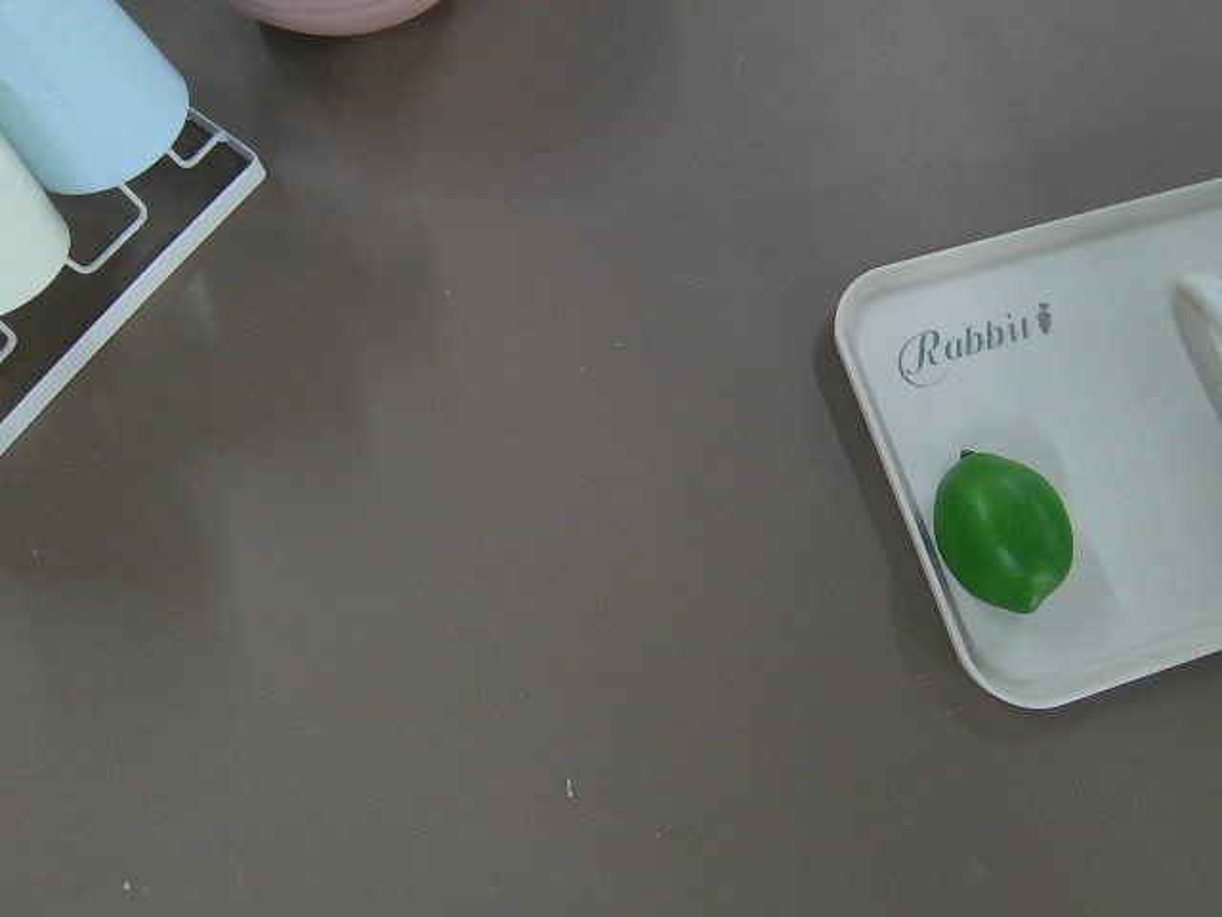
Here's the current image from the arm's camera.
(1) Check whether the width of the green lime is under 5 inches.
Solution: yes
